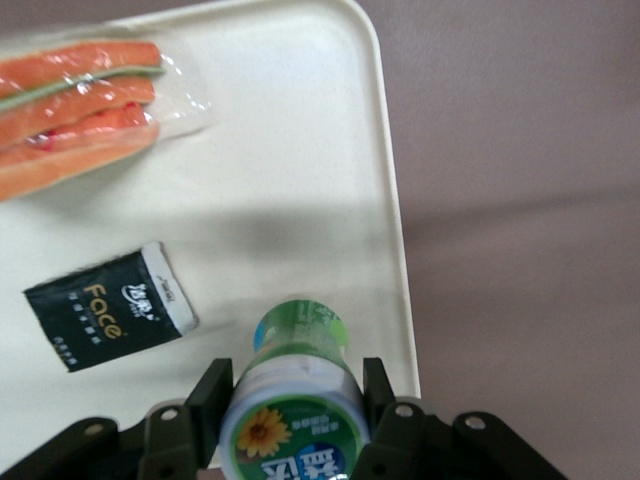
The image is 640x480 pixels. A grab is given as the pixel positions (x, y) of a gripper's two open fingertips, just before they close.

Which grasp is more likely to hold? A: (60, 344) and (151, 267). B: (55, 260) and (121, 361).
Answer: B

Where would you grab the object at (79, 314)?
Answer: [[90, 243], [148, 356]]

